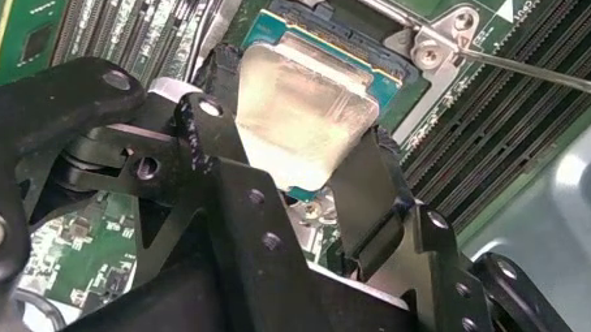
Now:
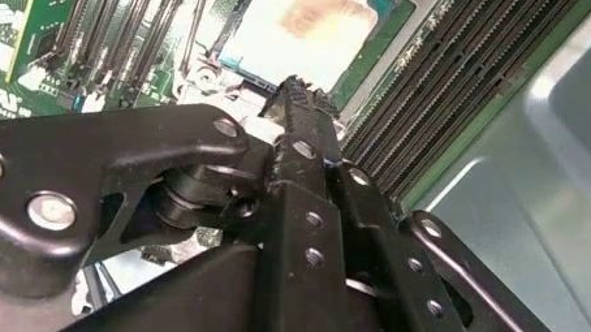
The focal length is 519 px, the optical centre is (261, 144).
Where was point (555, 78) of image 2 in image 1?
[587, 158]
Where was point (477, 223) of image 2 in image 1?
hidden
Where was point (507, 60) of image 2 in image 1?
[533, 140]
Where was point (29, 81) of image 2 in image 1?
out of view
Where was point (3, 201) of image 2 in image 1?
on the gripper
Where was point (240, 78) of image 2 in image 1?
hidden
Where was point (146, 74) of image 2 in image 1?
hidden
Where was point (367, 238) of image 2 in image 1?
on the gripper
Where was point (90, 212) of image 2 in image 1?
on the gripper
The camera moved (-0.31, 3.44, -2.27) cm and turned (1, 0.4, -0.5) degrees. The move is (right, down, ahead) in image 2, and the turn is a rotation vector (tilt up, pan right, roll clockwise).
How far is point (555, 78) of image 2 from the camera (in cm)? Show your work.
Match in image 1: (587, 158)
Lens distortion: small
With the camera's turn undone = (587, 158) rotated by (-1, -0.4, 0.5) degrees = (582, 170)
Parallax in y = 170 - 78 = 92 px
Pixels from centre = 170 - 144 = 26 px
Depth = (focal length * move down - pixels from centre * move ahead) / parallax = (519 * 3.44 - 26 * (-2.27)) / 92 = (1785.36 - (-59.02)) / 92 = 1844.38 / 92 = 20.0 cm
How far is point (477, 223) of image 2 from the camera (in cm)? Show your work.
Match in image 1: hidden, so can't triangulate
Depth by eye ≈ 20.3 cm
